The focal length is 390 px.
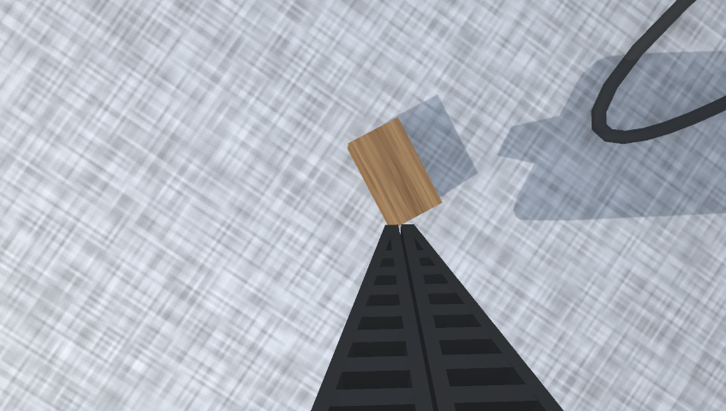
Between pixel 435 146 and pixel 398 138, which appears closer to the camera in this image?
pixel 398 138

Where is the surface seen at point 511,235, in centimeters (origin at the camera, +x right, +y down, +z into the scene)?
(7.4, 1.5, 19.4)

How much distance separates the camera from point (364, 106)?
18.9 cm

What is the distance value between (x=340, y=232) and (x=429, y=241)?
0.044 meters

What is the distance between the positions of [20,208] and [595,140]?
27.8 cm

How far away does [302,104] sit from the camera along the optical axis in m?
0.187

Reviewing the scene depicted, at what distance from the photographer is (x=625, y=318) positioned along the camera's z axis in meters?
0.197

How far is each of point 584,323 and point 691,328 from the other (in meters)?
0.057

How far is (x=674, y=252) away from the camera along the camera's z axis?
7.81 inches

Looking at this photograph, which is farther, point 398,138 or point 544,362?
point 544,362

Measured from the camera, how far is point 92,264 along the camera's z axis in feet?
0.600

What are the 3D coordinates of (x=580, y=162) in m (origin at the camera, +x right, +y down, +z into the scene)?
(0.109, -0.022, 0.195)

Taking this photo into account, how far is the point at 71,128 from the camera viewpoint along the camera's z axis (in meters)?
0.182

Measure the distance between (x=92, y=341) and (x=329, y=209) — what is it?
0.127 meters

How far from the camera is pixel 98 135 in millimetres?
182

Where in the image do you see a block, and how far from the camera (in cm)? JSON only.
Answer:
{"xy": [394, 173], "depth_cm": 17.0}

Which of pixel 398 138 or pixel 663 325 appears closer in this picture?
pixel 398 138

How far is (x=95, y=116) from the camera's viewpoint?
0.182 meters
